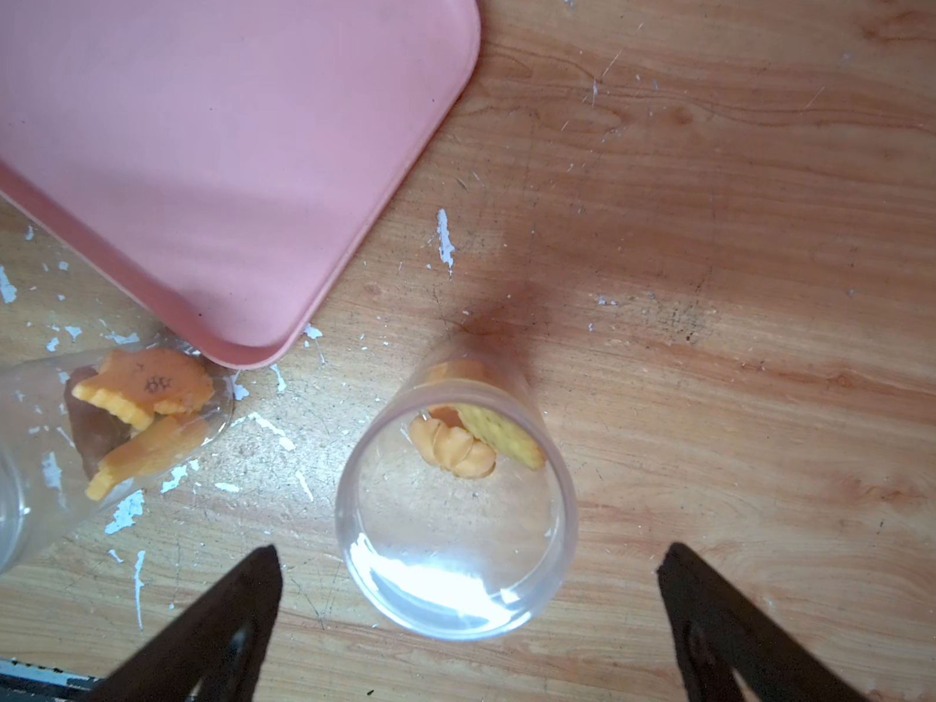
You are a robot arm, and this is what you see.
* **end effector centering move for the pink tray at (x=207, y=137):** Left 14.2cm, up 8.5cm.
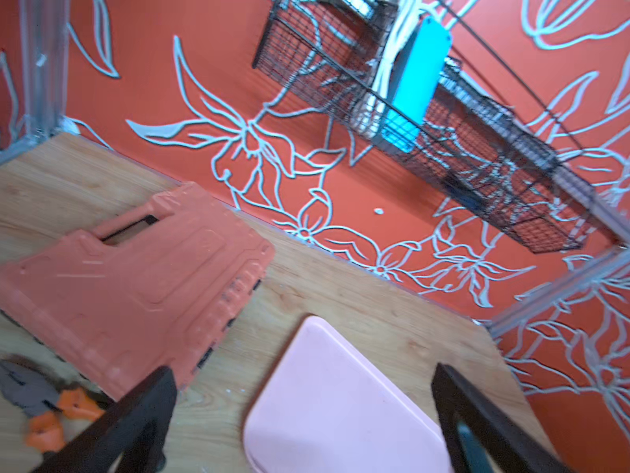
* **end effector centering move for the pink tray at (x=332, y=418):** Right 4.2cm, down 28.8cm.
